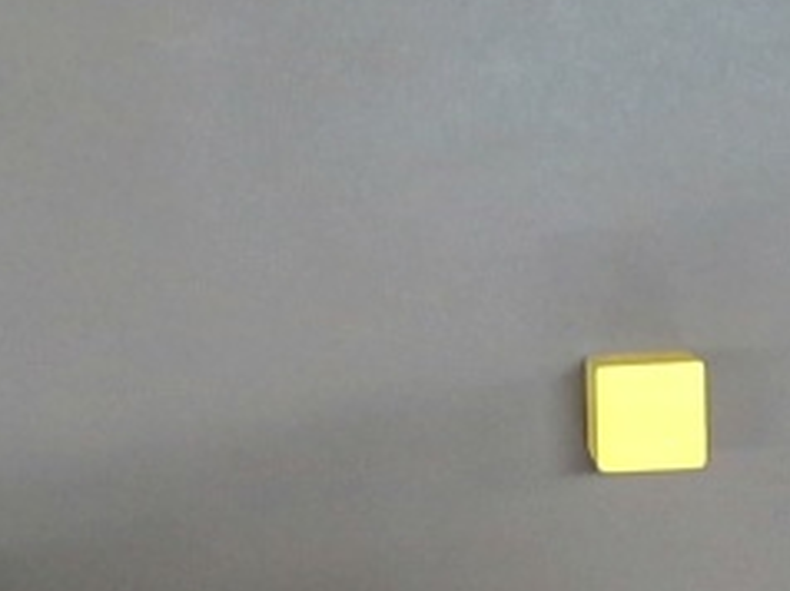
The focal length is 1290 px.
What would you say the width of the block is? 0.056 m
